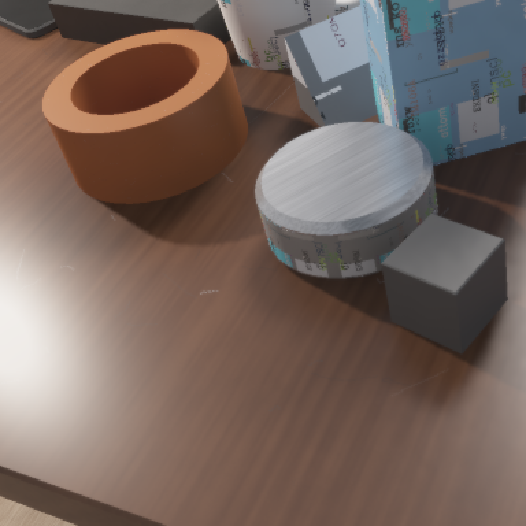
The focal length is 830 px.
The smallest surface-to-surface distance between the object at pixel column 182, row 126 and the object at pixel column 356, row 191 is 0.054 m.
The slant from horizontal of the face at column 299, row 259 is 90 deg.
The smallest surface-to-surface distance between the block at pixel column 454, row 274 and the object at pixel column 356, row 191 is 0.014 m.
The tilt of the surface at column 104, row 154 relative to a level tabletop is 90 deg.
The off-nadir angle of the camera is 49 deg.
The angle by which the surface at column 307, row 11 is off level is 85 deg.
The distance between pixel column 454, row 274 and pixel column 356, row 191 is 0.072 m.
